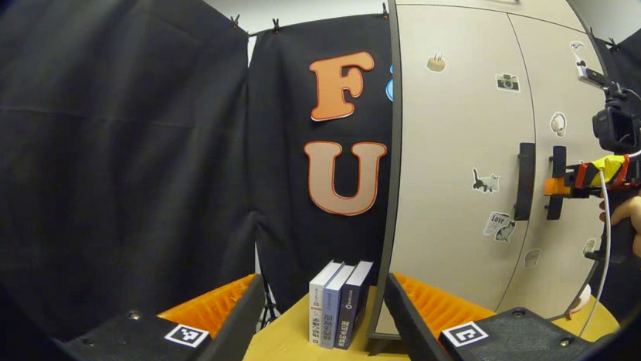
Compute the depth of the spot at (378, 168) in camera coordinates.
Answer:
1011 mm
Estimate the camera's range to the spot at (314, 11).
Answer:
1247 mm
How far is the spot at (325, 194) from where the picture was taken?
Answer:
1116 mm
